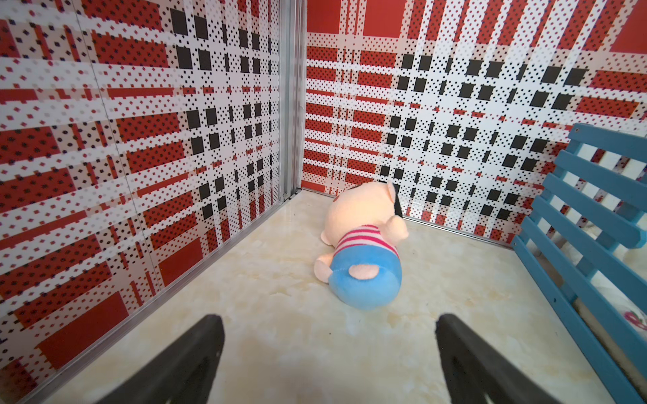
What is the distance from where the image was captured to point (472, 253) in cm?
39.5

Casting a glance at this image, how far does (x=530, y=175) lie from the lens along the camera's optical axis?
16.56 inches

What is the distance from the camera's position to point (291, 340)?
0.238 m

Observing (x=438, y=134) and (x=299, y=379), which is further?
(x=438, y=134)

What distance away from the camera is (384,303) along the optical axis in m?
0.260

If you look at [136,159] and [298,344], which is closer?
[298,344]

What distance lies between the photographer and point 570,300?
28.9 cm

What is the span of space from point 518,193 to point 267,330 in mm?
499

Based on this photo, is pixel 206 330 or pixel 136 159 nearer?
pixel 206 330

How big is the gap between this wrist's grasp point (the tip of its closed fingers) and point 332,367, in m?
0.160

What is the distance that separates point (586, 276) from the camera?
27.7 cm

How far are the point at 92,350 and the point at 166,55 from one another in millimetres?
318

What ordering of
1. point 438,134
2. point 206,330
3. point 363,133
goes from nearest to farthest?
point 206,330
point 438,134
point 363,133

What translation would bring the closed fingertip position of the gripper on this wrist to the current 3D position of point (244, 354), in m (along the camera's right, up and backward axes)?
(-0.079, -0.092, -0.127)

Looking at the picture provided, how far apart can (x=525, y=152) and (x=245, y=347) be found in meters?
0.527

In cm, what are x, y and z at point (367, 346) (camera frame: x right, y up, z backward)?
(4.4, -14.5, -24.0)

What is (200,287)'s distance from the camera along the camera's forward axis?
0.285 meters

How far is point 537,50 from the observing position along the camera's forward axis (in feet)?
1.150

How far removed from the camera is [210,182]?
36.8 centimetres

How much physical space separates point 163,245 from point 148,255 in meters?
0.021

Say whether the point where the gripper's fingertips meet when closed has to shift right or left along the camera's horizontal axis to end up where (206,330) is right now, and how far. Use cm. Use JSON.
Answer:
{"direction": "left", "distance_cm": 4.5}

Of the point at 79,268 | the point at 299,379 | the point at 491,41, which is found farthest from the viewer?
the point at 491,41

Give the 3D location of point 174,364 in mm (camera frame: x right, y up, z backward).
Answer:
(-45, -46, -68)

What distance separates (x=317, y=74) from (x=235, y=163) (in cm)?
25.6

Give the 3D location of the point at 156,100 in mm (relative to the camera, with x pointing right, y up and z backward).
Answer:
(-195, 107, -262)

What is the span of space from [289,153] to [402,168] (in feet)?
0.849

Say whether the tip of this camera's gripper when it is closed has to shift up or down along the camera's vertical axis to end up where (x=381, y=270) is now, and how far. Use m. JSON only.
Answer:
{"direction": "down", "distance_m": 0.020}
